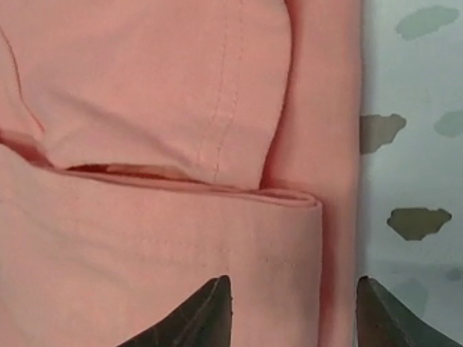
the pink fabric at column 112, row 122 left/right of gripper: left
